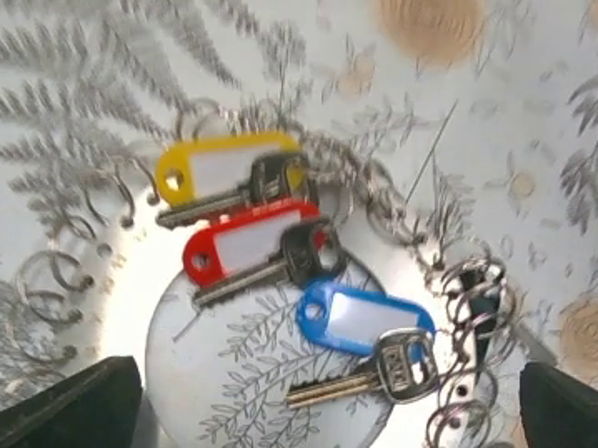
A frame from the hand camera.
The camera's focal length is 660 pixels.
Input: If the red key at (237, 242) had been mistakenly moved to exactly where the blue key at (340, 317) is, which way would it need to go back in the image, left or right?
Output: Left.
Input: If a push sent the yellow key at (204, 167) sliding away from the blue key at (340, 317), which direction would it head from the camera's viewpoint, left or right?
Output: Left.
